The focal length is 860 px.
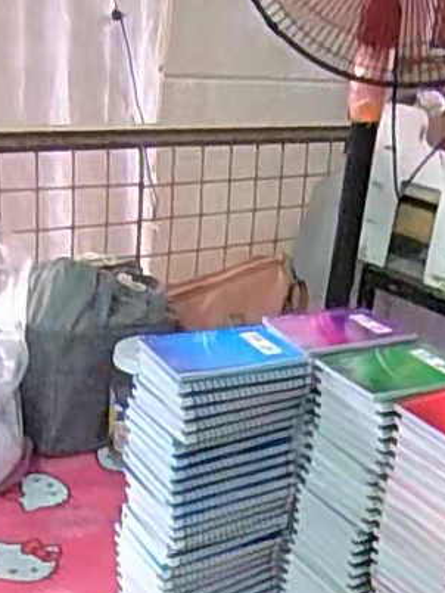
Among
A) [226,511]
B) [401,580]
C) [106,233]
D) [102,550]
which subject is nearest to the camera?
[401,580]

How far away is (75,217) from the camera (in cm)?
123.0

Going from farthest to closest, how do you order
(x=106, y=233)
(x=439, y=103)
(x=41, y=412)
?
(x=439, y=103) → (x=106, y=233) → (x=41, y=412)

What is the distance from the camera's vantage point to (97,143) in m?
1.200

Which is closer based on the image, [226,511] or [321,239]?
[226,511]

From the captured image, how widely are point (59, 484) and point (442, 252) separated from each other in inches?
28.32

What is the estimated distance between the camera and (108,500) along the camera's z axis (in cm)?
102.9

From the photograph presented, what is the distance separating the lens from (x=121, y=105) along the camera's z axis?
7.672ft

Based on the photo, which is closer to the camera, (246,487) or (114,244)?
(246,487)

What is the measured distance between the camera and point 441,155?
1347mm

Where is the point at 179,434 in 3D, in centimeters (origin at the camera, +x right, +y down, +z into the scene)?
(-3.7, 11.8, 73.8)

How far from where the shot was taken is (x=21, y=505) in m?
1.008

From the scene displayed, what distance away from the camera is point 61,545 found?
3.057ft

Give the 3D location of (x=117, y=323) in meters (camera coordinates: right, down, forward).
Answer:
(-0.133, 0.035, 1.092)

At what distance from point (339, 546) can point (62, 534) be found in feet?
1.104

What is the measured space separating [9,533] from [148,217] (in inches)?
21.03

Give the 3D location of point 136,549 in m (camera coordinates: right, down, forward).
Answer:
(-0.080, 0.235, 0.798)

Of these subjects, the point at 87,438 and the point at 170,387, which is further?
the point at 87,438

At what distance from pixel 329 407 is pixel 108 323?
0.392 metres

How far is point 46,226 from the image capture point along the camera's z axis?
1.211 meters

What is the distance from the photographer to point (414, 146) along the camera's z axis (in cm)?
140.2

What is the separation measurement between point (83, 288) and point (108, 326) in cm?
5.7

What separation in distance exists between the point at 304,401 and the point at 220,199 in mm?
649
